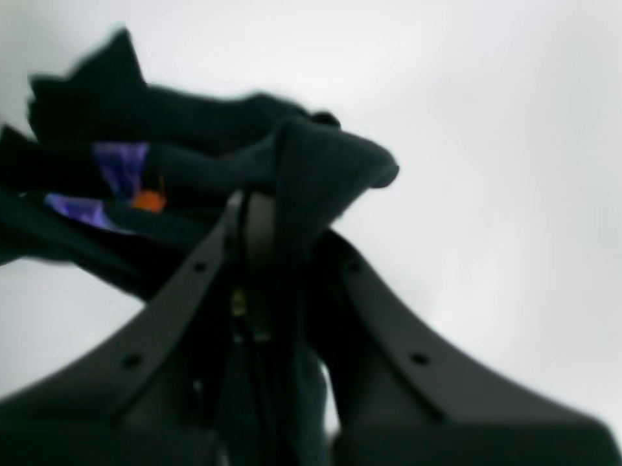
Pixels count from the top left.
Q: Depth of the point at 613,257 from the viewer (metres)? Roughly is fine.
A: Roughly 0.23 m.
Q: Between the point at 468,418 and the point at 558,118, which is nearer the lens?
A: The point at 468,418.
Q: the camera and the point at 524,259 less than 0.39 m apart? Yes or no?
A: Yes.
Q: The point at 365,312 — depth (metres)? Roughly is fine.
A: Roughly 0.07 m.
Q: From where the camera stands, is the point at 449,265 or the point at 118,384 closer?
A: The point at 118,384.
